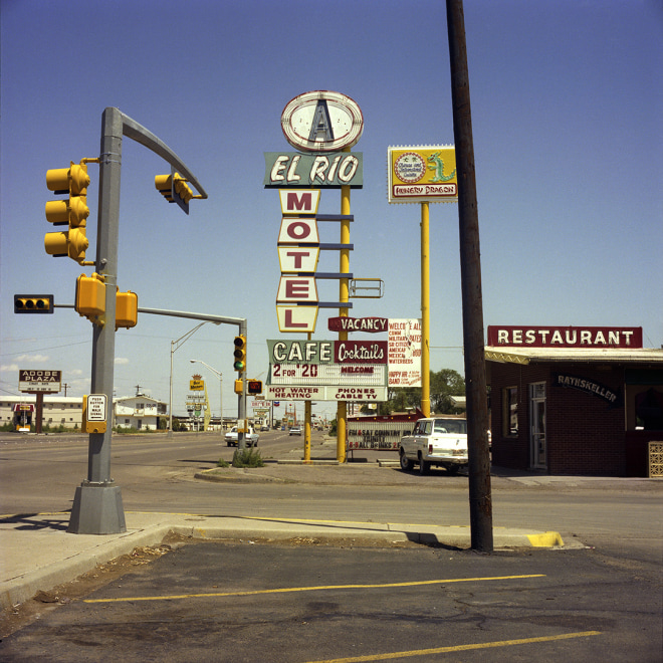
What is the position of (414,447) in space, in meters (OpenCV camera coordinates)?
(2.90, 4.06, 25.19)

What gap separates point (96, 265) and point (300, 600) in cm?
544

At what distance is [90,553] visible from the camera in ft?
25.9

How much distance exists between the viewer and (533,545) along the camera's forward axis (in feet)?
33.1

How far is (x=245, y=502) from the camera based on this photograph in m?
15.3

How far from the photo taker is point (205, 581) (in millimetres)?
7410

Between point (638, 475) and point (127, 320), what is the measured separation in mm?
19462

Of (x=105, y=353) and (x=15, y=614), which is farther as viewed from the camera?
(x=105, y=353)

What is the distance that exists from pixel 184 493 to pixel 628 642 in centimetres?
1341

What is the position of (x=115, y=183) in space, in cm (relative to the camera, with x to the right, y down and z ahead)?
(-299, -205, 994)

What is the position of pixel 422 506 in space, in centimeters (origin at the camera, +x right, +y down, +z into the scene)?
(192, 371, 1521)

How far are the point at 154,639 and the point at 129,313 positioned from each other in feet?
17.6

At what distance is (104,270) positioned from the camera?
384 inches

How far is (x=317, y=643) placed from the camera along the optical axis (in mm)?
5262

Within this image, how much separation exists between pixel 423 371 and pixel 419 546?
21.8 meters

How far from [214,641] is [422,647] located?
59.8 inches

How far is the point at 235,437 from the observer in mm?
50781

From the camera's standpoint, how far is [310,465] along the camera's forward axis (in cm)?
2817

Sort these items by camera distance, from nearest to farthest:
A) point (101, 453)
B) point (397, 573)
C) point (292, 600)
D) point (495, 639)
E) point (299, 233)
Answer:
point (495, 639)
point (292, 600)
point (397, 573)
point (101, 453)
point (299, 233)

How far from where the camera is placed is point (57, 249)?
889 cm

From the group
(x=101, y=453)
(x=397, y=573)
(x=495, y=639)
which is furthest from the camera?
(x=101, y=453)

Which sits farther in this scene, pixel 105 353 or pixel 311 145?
pixel 311 145

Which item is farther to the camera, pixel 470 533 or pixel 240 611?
pixel 470 533
